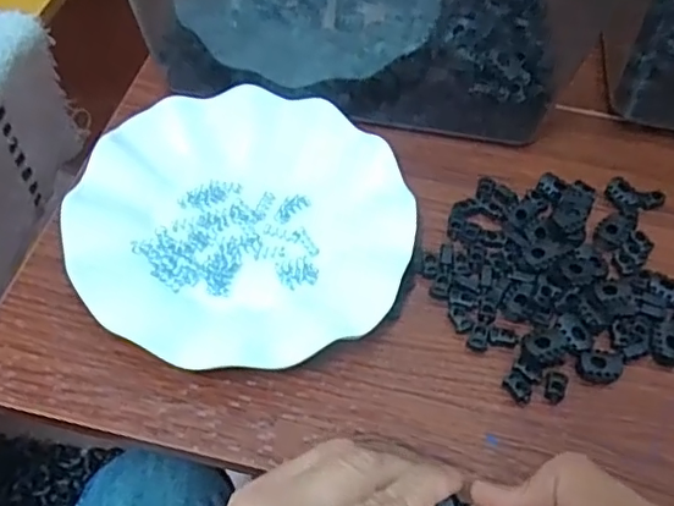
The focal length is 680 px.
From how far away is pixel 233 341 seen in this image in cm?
33.9

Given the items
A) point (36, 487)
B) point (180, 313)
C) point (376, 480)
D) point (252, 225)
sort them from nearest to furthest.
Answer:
point (376, 480) → point (180, 313) → point (252, 225) → point (36, 487)

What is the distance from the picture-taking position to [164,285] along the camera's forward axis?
1.172ft

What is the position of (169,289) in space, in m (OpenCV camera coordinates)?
(-0.088, 0.019, 0.357)

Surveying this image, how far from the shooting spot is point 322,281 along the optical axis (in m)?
0.369

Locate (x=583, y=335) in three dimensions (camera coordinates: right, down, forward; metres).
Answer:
(0.130, 0.043, 0.359)

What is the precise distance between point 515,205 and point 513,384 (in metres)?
0.114

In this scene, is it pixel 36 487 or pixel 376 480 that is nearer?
pixel 376 480

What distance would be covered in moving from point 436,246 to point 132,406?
18.4cm

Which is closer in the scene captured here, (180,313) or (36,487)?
(180,313)

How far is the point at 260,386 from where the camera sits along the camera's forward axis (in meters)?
0.344

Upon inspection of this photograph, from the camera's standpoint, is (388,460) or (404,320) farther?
(404,320)

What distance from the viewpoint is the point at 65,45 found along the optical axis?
0.573m

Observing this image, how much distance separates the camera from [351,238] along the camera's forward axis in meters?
0.381

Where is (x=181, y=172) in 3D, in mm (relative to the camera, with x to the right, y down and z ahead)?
(-92, -47, 402)

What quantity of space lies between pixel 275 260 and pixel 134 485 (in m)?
0.187

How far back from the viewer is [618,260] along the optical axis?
1.273ft

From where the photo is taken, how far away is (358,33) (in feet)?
1.579

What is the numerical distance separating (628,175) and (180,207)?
0.278 m

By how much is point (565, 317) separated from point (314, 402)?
0.141 meters

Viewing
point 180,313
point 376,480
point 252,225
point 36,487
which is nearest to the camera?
point 376,480

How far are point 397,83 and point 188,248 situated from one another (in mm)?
160

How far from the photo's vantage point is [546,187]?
1.353 feet
